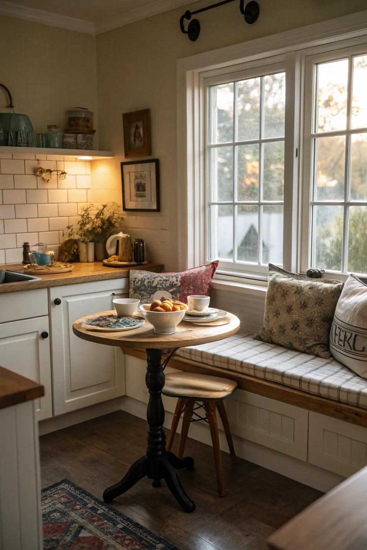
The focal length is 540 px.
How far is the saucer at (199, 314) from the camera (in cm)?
255.9
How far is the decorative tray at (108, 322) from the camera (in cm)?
244.9
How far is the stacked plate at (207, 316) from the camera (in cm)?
254.5
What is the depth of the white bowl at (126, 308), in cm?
255.7
